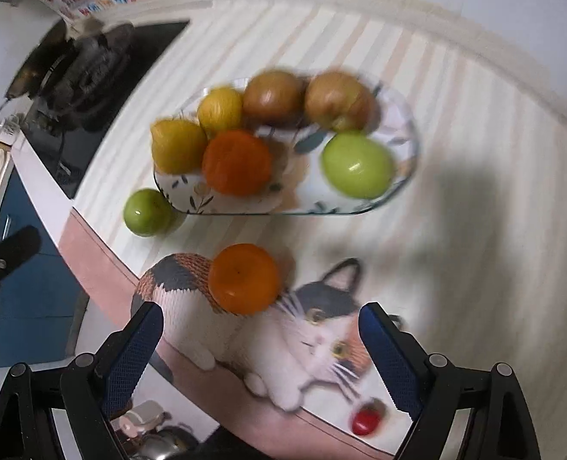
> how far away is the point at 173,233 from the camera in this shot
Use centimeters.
29.1 cm.
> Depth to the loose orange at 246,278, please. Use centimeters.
21.2 cm.
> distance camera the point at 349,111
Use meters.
0.205 m.
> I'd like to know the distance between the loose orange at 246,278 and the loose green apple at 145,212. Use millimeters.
132 mm.
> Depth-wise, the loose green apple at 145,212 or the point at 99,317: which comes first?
The loose green apple at 145,212.
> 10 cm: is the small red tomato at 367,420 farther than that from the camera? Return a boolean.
True
